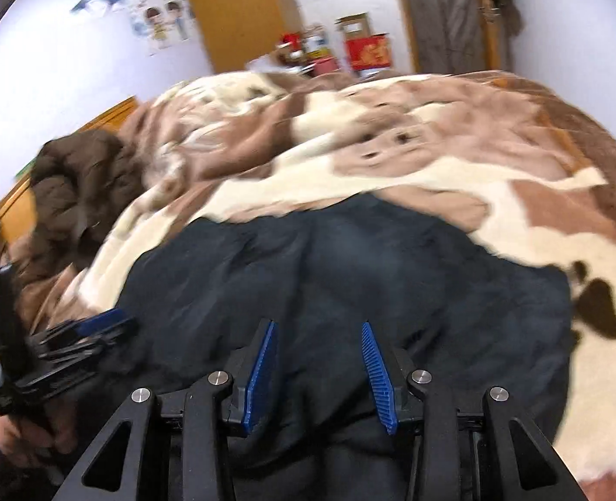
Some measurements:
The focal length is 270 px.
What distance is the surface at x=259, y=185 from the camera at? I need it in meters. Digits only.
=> 0.50
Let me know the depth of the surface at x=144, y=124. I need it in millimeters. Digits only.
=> 727
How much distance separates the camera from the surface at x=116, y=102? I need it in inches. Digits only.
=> 46
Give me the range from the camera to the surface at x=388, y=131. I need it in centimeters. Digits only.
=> 49
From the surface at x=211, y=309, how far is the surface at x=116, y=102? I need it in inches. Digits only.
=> 72
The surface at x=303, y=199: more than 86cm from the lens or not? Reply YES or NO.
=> NO
